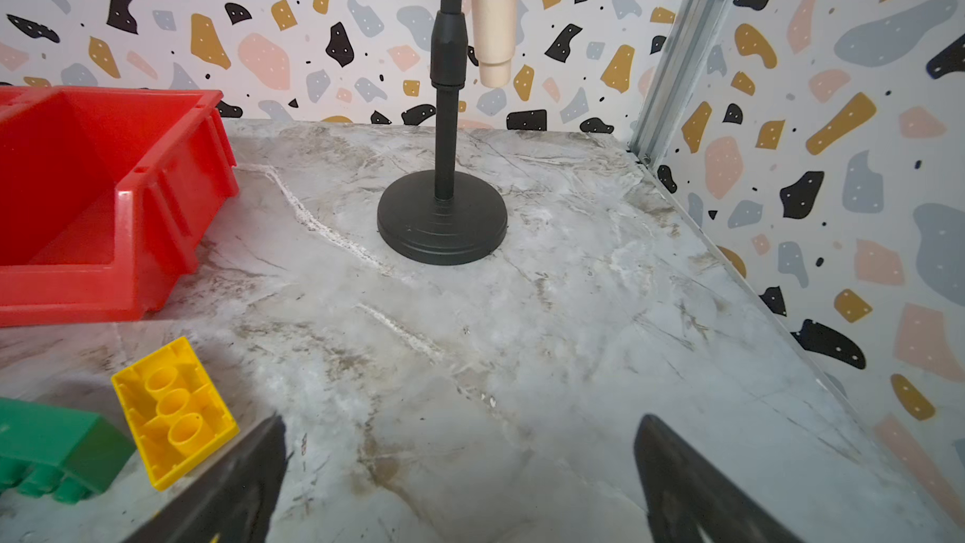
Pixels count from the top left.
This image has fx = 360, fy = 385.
Quick one, camera's view: which side of the green lego at x=58, y=448 is farther from the gripper, right or left? Left
Rotating the image by a half turn, which half holds the green lego at x=58, y=448, right or left? Right
